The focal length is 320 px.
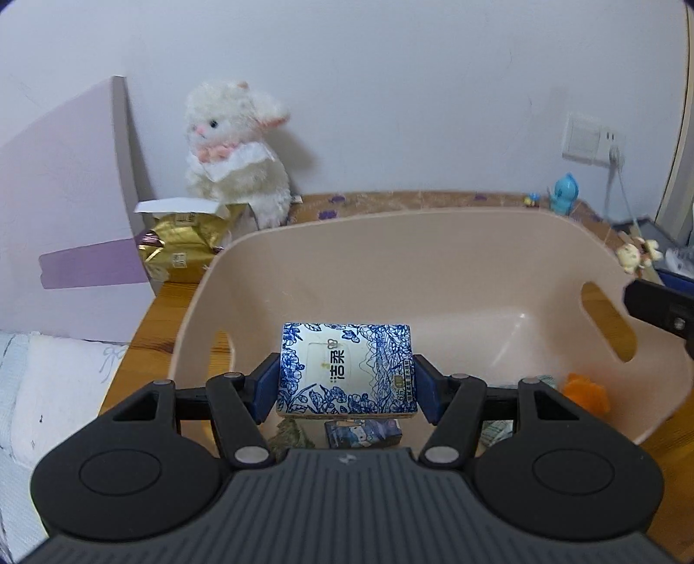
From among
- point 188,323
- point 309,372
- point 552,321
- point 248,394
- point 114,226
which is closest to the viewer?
point 248,394

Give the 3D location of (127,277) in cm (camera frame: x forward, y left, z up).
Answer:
(51.9, 41.9, 0.9)

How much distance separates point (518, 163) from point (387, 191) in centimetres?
25.1

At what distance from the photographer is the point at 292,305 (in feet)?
0.896

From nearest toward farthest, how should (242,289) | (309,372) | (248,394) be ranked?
(248,394)
(309,372)
(242,289)

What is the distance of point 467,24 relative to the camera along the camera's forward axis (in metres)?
0.353

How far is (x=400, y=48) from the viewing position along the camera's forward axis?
389mm

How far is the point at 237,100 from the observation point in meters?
0.363

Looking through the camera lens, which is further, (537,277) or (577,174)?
(577,174)

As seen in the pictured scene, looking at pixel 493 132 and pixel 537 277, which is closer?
pixel 537 277

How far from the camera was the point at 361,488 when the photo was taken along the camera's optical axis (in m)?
0.051

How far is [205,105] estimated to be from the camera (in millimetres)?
353

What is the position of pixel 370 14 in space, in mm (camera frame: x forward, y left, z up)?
(354, -35, 393)

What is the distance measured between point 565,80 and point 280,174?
523 mm

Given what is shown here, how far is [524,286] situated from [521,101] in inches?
14.22

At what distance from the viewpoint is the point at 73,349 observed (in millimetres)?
599

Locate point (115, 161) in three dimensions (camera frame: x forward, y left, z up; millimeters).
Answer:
(411, 386, 202)

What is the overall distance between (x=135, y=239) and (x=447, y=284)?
0.511m

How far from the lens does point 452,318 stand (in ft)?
0.992

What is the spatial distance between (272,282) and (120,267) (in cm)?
44.9

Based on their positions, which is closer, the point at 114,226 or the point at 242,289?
the point at 242,289

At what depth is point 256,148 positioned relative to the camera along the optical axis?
39.5 cm

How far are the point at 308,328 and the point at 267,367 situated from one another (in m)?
0.029
